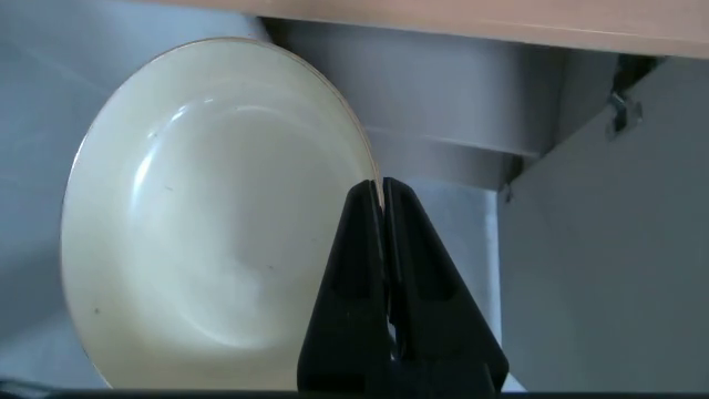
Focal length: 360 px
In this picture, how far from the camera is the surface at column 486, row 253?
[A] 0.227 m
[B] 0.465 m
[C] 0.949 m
C
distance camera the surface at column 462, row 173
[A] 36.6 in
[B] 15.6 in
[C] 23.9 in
A
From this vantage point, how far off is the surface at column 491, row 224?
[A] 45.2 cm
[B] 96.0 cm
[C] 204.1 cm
B
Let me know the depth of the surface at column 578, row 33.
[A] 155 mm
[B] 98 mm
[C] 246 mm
C
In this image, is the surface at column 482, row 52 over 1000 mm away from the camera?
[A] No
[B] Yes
A
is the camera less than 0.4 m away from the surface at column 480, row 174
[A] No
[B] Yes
A
